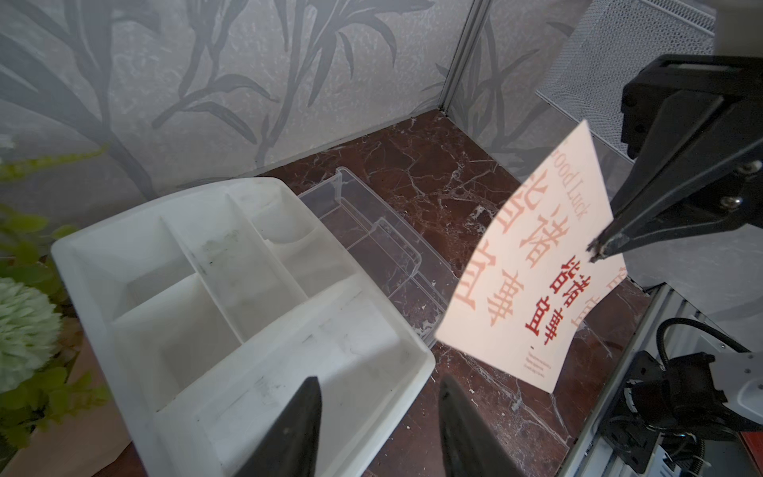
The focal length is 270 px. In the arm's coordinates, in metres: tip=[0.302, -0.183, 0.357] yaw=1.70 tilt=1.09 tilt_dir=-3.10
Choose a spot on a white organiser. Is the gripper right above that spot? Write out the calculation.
White organiser: at (231, 289)
Spot straight below the gripper: (351, 416)
Offset right in the image: about -0.113 m
Offset up in the image: about 0.090 m
Image right, in the arm's axes = (cos(yaw), sin(yaw)) = (cos(1.70), sin(1.70)) = (-0.129, 0.992)
Image up, in the arm's axes = (-sin(yaw), cos(yaw)) = (-0.992, -0.129)
Move = offset right * image right + offset up * image up = -0.113 * (-0.129, 0.992) + 0.090 * (-0.992, -0.129) = (-0.075, -0.124) m
Goal = tip + move = (0.302, -0.183) + (-0.075, -0.124) = (0.227, -0.307) m
Length of the move = sqrt((-0.075)^2 + (-0.124)^2) = 0.145 m
Lined up (within 0.02 m)? 0.145 >= 0.02, so no
